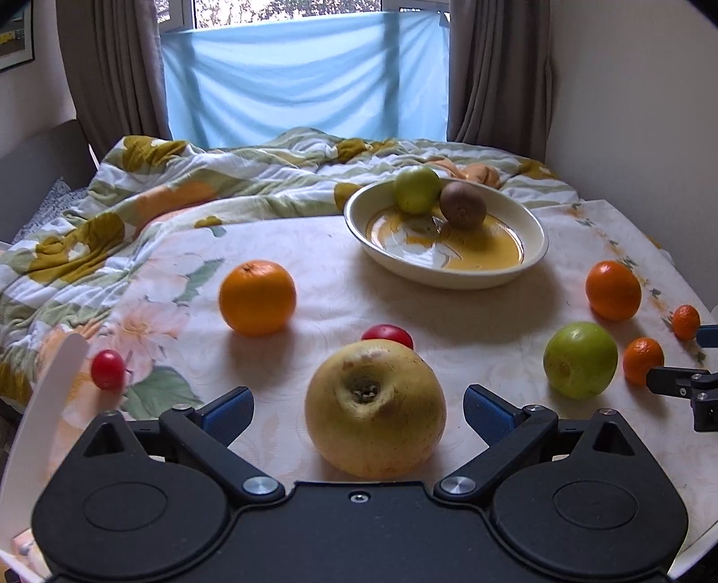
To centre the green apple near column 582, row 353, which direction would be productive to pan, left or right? right
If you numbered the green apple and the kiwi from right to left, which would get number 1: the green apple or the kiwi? the green apple
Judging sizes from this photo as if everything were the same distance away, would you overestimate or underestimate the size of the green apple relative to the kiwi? overestimate
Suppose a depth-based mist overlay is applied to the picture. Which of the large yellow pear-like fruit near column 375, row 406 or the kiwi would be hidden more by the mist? the kiwi
